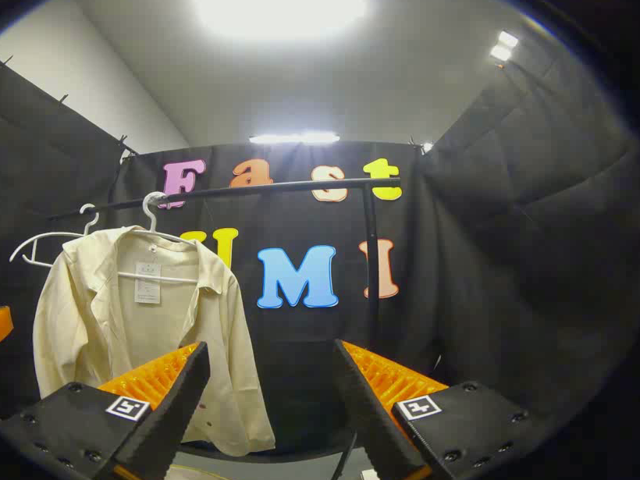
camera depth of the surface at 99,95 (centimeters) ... 107.5
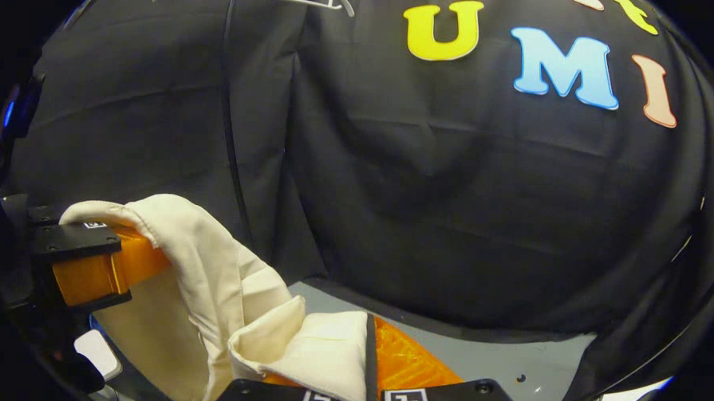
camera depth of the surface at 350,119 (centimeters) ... 89.0
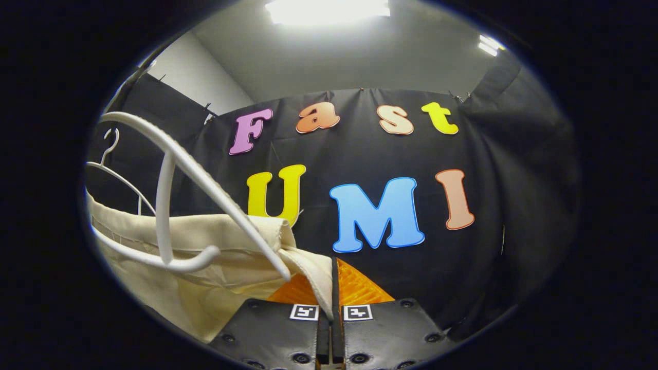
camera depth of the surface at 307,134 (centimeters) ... 73.1
